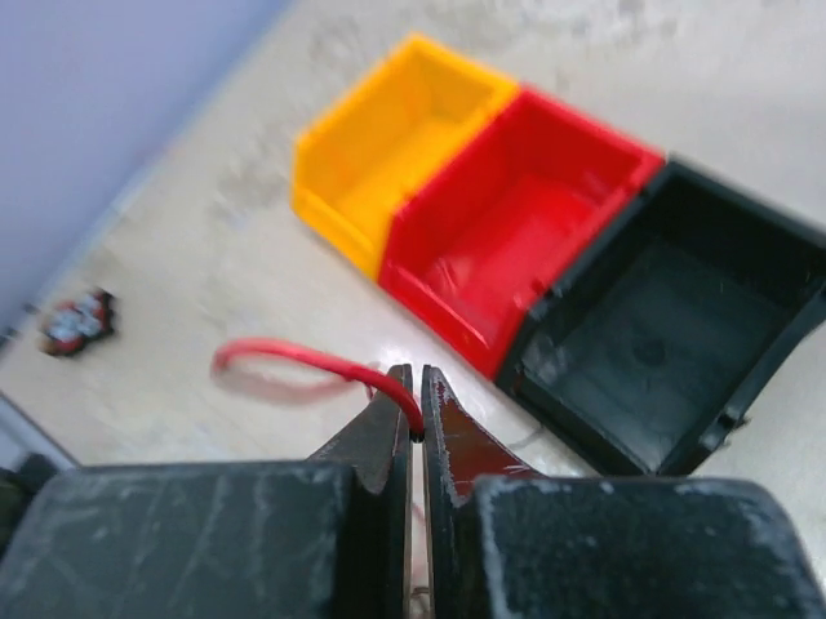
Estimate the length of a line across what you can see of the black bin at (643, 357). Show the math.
Physical size ≈ 17.9 cm
Opposite edges: (571, 443), (770, 208)
Size in pixels = √((770 − 571)² + (443 − 208)²) = 308 px
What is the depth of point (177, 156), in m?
0.567
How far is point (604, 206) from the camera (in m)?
0.316
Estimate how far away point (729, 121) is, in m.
0.408
